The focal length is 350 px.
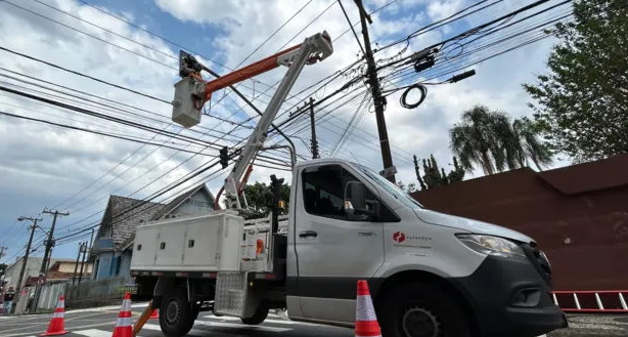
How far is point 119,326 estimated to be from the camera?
5.04 meters

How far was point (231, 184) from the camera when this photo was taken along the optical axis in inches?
287

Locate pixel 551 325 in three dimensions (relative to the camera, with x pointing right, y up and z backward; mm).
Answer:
(2348, -1561, -3601)

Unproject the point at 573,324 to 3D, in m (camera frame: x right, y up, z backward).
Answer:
(4.34, -2.63, -6.13)

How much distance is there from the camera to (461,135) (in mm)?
24459

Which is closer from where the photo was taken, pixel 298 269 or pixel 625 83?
pixel 298 269

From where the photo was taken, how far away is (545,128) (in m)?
16.6

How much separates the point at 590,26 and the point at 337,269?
14.9m

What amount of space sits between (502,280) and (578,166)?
6.12 metres

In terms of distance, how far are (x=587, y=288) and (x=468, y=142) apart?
17.7m

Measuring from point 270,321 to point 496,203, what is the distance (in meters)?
6.50

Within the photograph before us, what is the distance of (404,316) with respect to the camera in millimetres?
3843

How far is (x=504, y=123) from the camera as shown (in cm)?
2395

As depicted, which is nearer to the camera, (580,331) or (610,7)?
(580,331)

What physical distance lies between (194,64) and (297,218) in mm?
6349

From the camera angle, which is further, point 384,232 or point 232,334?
point 232,334

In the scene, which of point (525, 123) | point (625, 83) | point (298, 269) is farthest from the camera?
point (525, 123)

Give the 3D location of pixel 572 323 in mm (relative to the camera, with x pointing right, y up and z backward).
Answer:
(4388, -2650, -6223)

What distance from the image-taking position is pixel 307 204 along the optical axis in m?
4.98

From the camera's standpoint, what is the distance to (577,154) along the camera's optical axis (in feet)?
52.9

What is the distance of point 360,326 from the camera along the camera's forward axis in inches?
105

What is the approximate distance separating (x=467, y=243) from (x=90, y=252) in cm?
3197

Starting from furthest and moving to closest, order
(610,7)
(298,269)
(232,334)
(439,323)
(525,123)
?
(525,123) → (610,7) → (232,334) → (298,269) → (439,323)
